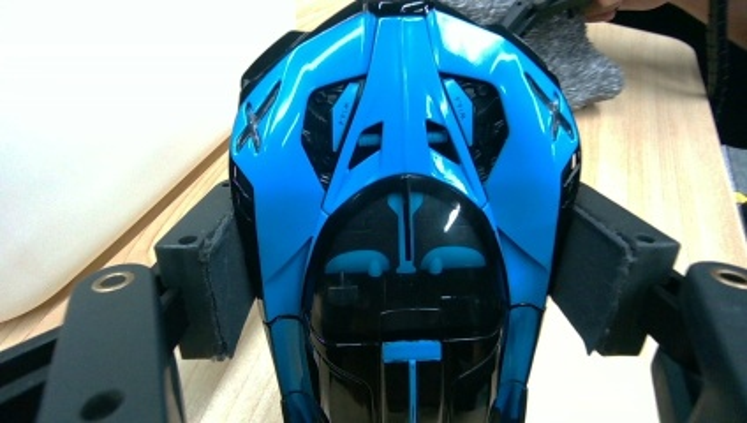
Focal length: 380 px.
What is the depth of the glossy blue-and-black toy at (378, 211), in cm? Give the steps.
Actual size ≈ 6.9 cm
Edges: (236, 211), (568, 211)
Size in the image = 568 − 236 = 332 px
Depth = focal length × actual size ÷ size in the image = 380 × 6.9 ÷ 332 = 7.9 cm
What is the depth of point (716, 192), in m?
0.241
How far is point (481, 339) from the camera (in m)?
0.080
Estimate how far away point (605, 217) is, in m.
0.080
